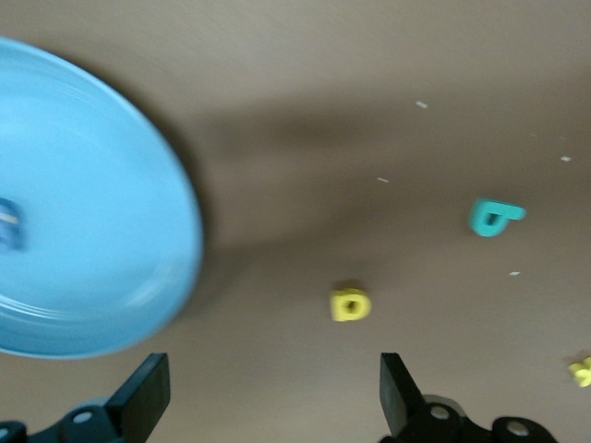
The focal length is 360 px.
Compared with pixel (125, 253), is pixel (260, 320) closer to the camera? no
For this photo, is pixel (416, 322) or pixel (204, 77) closer to the camera? The closer one is pixel (204, 77).
Does pixel (449, 160) sit beyond the 10 cm mark from the camera? yes
Report the depth value at pixel (259, 344). Roughly is fine. Around 28 cm.
What's the z-distance of pixel (151, 129) from the camera? Roughly is fine. I'd estimate 19 cm.
I need the actual distance from pixel (449, 160) to pixel (125, 253), not the on-screen one. Roughly is fine. Somewhere around 22 cm.
